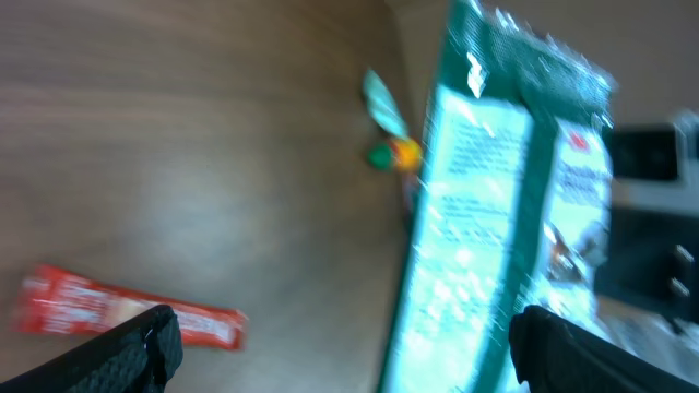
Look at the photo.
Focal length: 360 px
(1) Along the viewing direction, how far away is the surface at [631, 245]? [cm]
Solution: 21.8 cm
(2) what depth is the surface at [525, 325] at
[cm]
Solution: 9.3 cm
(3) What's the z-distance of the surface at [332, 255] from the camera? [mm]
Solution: 444 mm
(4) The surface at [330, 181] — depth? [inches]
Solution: 18.3 in
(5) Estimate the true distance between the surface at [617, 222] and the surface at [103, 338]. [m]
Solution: 0.271 m
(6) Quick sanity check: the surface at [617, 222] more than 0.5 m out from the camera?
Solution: no
